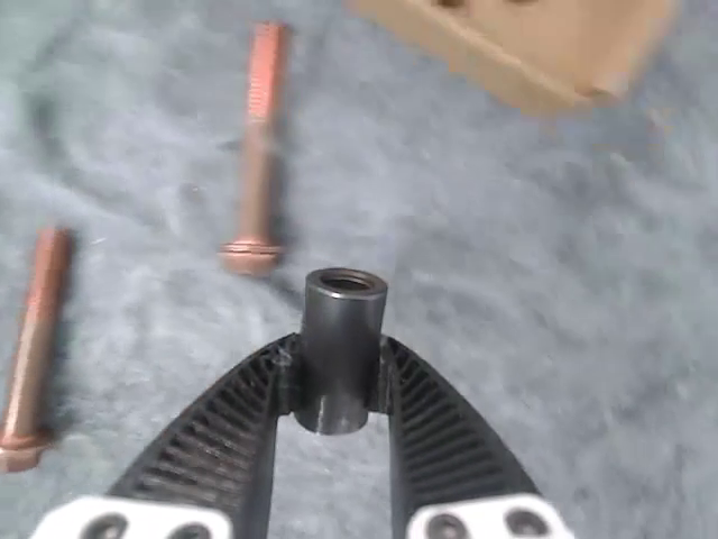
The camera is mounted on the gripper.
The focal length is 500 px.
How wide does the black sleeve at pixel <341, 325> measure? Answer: 2 centimetres
